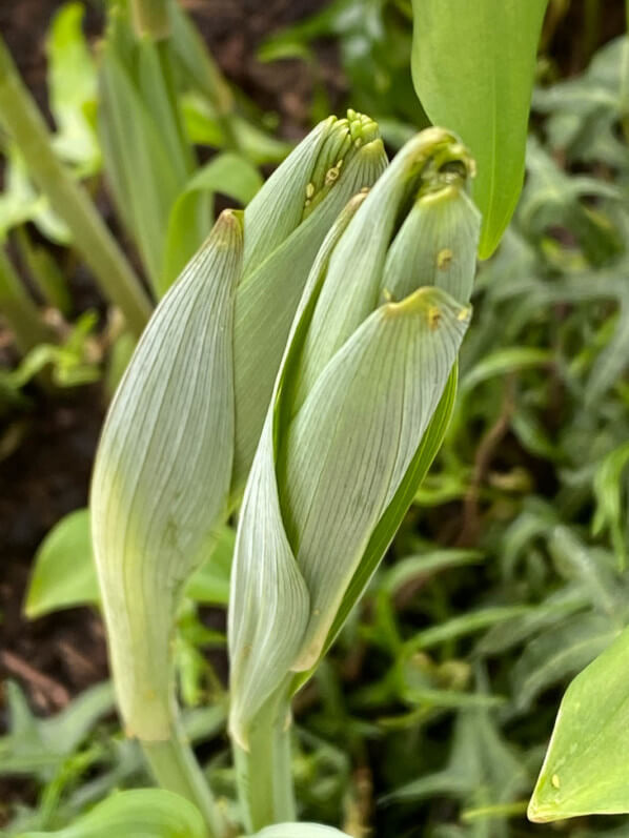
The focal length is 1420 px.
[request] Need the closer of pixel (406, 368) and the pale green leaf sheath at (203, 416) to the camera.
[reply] Of pixel (406, 368) and the pale green leaf sheath at (203, 416), nearest the camera position is pixel (406, 368).
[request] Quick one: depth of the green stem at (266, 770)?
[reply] Along the camera's viewing axis, the green stem at (266, 770) is 276 mm out.
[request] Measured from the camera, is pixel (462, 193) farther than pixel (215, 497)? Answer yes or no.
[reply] No.
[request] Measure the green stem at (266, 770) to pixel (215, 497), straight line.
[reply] In the real scene, the green stem at (266, 770) and pixel (215, 497) are separated by 63 mm, point to point.
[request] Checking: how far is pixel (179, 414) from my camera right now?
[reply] In this image, the depth of pixel (179, 414) is roughly 232 mm.
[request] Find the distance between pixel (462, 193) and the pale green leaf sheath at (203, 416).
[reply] Measured point to point, pixel (462, 193) and the pale green leaf sheath at (203, 416) are 67 mm apart.
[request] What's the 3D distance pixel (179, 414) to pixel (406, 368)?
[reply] The straight-line distance between pixel (179, 414) and pixel (406, 368) is 50 mm.
